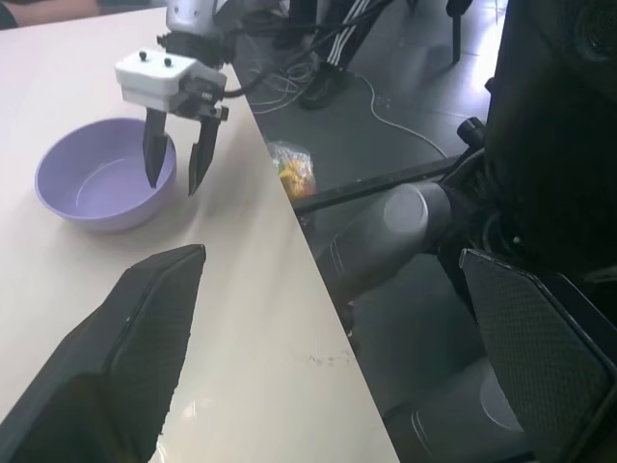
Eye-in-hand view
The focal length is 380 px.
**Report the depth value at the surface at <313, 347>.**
approx. 32.2 centimeters

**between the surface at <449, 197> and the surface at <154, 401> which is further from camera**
the surface at <449, 197>

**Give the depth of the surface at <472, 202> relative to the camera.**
approx. 52.3 centimeters

